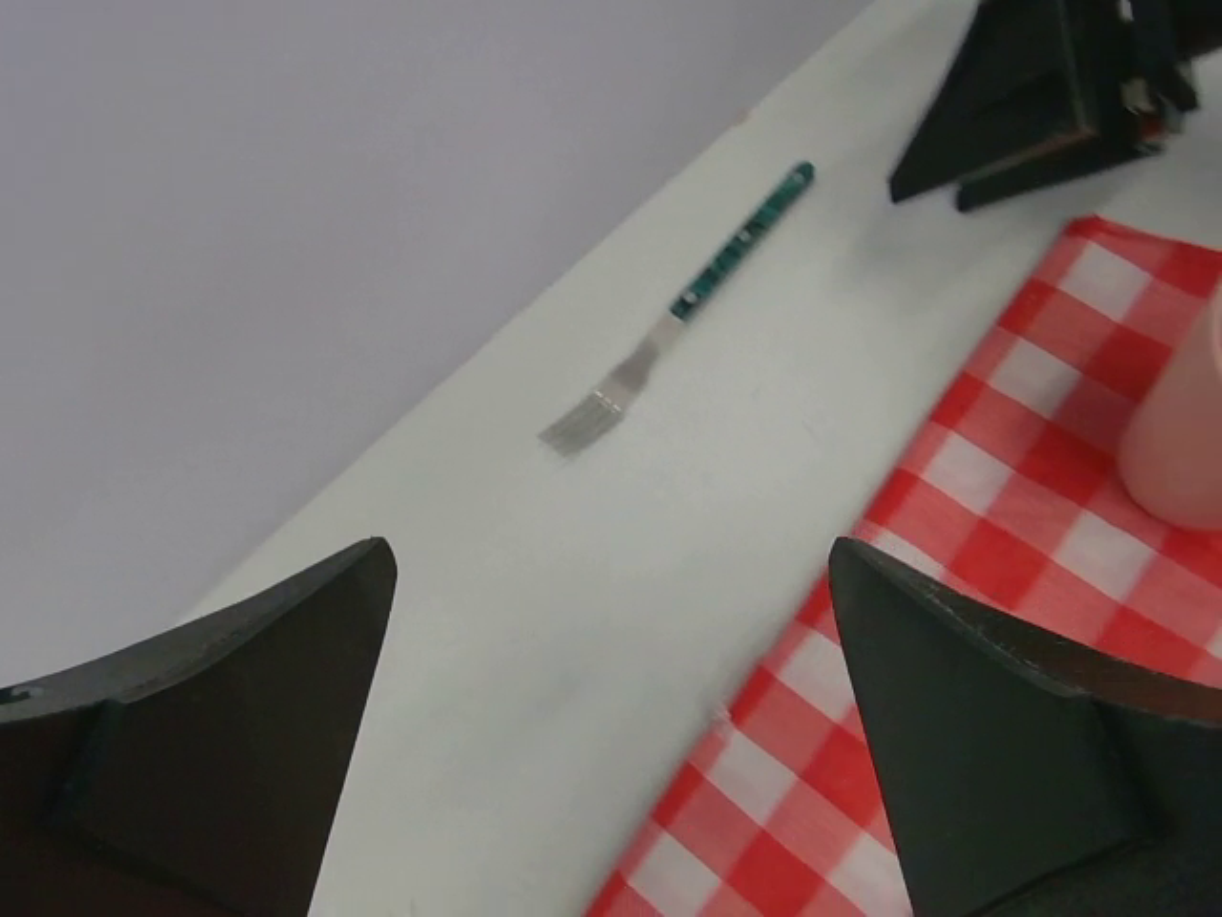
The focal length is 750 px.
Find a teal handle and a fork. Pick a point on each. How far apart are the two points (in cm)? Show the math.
Teal handle: pixel (799, 180), depth ~ 41.6 cm
Fork: pixel (604, 405), depth ~ 41.4 cm
Gap across the image ~ 16.6 cm
Depth gap = 41.6 - 41.4 = 0.2 cm
Total distance = sqrt(gap across the image**2 + depth gap**2) = sqrt(16.6**2 + 0.2**2) = 16.6 cm
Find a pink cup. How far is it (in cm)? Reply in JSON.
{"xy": [1173, 438], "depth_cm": 27.7}
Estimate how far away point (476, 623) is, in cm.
40.0
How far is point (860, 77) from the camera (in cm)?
43.5
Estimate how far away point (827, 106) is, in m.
0.436
